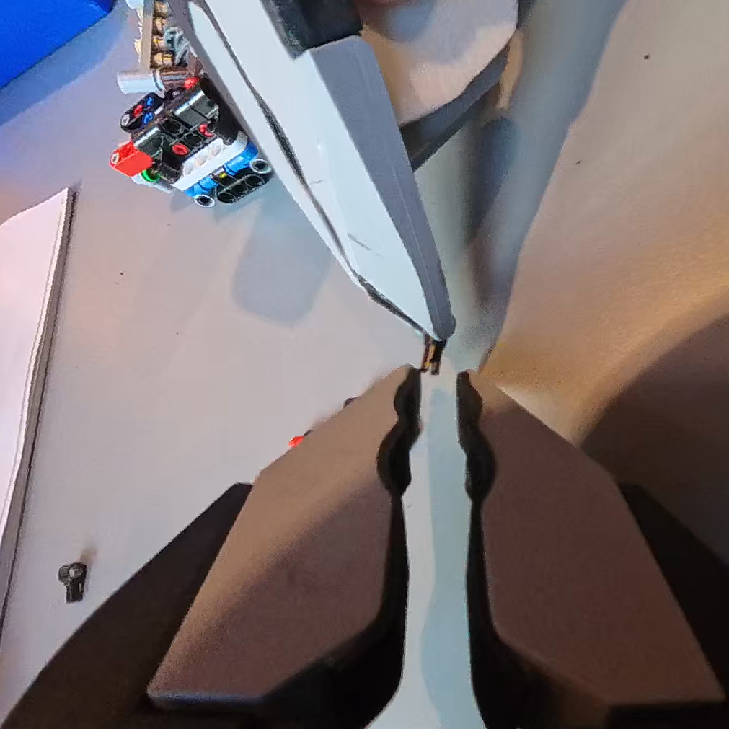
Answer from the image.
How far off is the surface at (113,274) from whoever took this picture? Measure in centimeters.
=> That's 29.6 cm.
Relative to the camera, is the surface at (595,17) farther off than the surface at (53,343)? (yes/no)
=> no
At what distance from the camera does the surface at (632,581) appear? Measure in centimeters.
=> About 7.1 cm from the camera.
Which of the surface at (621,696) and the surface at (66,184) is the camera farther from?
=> The surface at (66,184), it's more distant.
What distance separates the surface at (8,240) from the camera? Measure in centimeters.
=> I'd estimate 38.0 cm.
